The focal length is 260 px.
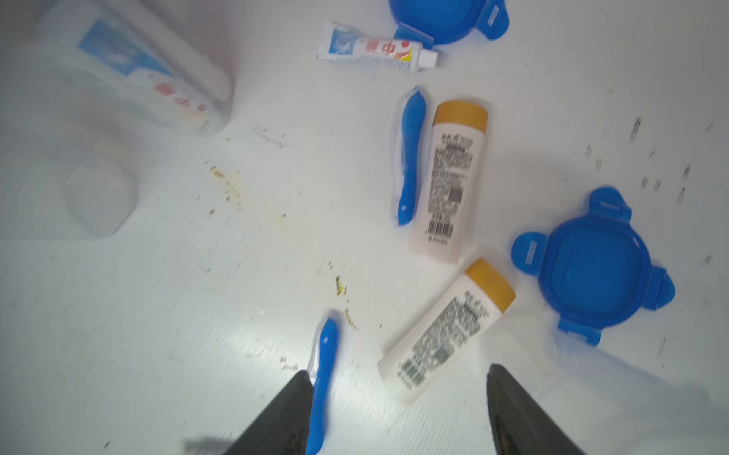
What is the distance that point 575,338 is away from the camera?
207 millimetres

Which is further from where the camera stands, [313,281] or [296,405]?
[313,281]

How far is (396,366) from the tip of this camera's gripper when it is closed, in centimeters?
10.7

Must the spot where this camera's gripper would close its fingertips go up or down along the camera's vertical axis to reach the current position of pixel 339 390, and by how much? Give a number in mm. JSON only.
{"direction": "down", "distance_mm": 70}

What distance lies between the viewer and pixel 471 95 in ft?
0.722

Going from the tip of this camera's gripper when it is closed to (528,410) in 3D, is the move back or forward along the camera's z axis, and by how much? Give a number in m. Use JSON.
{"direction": "back", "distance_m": 0.025}

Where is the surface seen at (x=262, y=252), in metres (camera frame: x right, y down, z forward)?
(-0.107, 0.012, 0.223)

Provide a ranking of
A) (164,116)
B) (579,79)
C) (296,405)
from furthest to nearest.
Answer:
(579,79), (164,116), (296,405)

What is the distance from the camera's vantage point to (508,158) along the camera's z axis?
0.217m

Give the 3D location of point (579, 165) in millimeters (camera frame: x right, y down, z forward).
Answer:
(164, -58, 215)

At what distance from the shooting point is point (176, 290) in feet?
0.737

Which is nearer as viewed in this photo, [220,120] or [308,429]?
[308,429]

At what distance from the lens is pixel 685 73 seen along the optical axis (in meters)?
0.215

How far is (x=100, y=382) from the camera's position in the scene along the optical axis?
224 mm

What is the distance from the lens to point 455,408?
0.690 feet

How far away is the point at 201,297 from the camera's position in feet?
0.734

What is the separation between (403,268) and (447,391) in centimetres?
10.1

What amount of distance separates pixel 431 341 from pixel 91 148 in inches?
13.42

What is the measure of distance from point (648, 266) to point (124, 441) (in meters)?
0.461

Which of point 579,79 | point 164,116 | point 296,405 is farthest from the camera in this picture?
point 579,79

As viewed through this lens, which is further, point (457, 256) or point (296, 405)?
point (457, 256)

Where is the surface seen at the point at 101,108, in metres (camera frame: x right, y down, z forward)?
(-0.261, -0.112, 0.233)

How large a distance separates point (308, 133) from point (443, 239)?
14.5cm

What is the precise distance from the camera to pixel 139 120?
232mm

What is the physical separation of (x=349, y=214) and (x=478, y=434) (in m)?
0.200

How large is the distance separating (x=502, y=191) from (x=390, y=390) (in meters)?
0.176

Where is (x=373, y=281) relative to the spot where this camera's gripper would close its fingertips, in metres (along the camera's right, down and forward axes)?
(-0.010, -0.016, 0.123)
